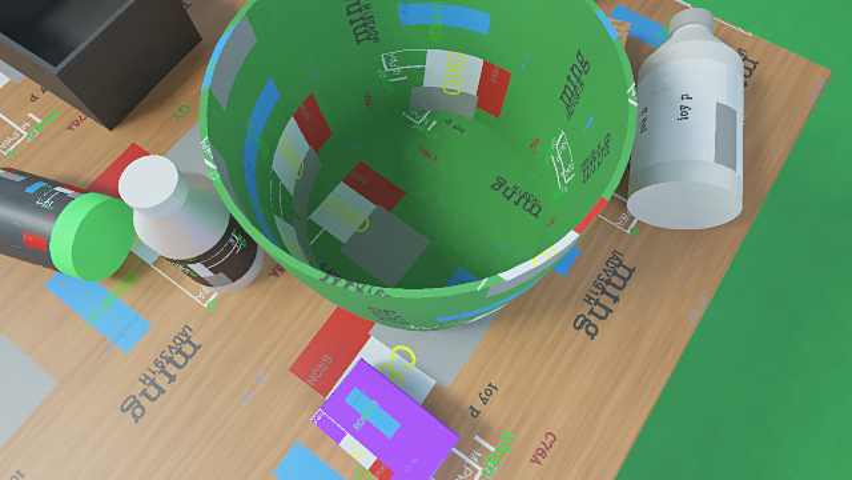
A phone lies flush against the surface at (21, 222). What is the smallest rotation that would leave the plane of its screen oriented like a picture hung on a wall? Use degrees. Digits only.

71

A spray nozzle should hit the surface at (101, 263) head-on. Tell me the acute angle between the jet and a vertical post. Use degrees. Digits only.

90

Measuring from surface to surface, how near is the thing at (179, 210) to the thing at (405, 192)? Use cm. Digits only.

1.7

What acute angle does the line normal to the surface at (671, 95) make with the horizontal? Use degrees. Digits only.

53

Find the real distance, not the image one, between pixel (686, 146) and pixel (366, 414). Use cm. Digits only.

24.9

